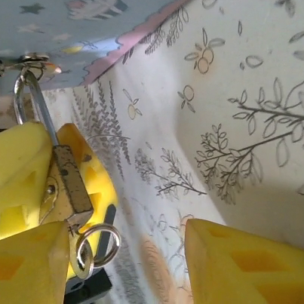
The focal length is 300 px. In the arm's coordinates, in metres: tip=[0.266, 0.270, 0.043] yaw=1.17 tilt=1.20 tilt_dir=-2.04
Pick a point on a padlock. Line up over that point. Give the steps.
Padlock: at (70, 180)
Going straight down, the gripper lands at: (209, 210)
Offset right in the image ≈ -0.015 m
Offset up in the image ≈ 0.015 m
Image right, in the arm's axes = (cos(yaw), sin(yaw)) = (cos(1.17), sin(1.17)) = (0.390, 0.921)
Image up, in the arm's axes = (-sin(yaw), cos(yaw)) = (-0.921, 0.390)
Move = offset right · image right + offset up · image up = -0.015 · (0.390, 0.921) + 0.015 · (-0.921, 0.390) = (-0.020, -0.008) m
Target = tip + move = (0.266, 0.270) + (-0.020, -0.008) = (0.246, 0.262) m
Distance to move = √((-0.020)² + (-0.008)²) = 0.022 m
Lined up before moving (within 0.02 m)? 0.022 ≥ 0.02, so no
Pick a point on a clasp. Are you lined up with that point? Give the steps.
Clasp: at (5, 66)
Going straight down, the gripper lands at: (209, 210)
Offset right in the image ≈ -0.059 m
Offset up in the image ≈ 0.046 m
Image right, in the arm's axes = (cos(yaw), sin(yaw)) = (cos(1.17), sin(1.17)) = (0.390, 0.921)
Image up, in the arm's axes = (-sin(yaw), cos(yaw)) = (-0.921, 0.390)
Move = offset right · image right + offset up · image up = -0.059 · (0.390, 0.921) + 0.046 · (-0.921, 0.390) = (-0.065, -0.036) m
Target = tip + move = (0.266, 0.270) + (-0.065, -0.036) = (0.201, 0.234) m
Distance to move = √((-0.065)² + (-0.036)²) = 0.074 m
Lined up (within 0.02 m)? 0.074 ≥ 0.02, so no
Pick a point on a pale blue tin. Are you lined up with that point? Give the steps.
Pale blue tin: at (106, 2)
Going straight down, the gripper lands at: (209, 210)
Offset right in the image ≈ -0.017 m
Offset up in the image ≈ 0.069 m
Image right, in the arm's axes = (cos(yaw), sin(yaw)) = (cos(1.17), sin(1.17)) = (0.390, 0.921)
Image up, in the arm's axes = (-sin(yaw), cos(yaw)) = (-0.921, 0.390)
Move = offset right · image right + offset up · image up = -0.017 · (0.390, 0.921) + 0.069 · (-0.921, 0.390) = (-0.070, 0.011) m
Target = tip + move = (0.266, 0.270) + (-0.070, 0.011) = (0.196, 0.281) m
Distance to move = √((-0.070)² + 0.011²) = 0.071 m
Lined up (within 0.02 m)? 0.071 ≥ 0.02, so no
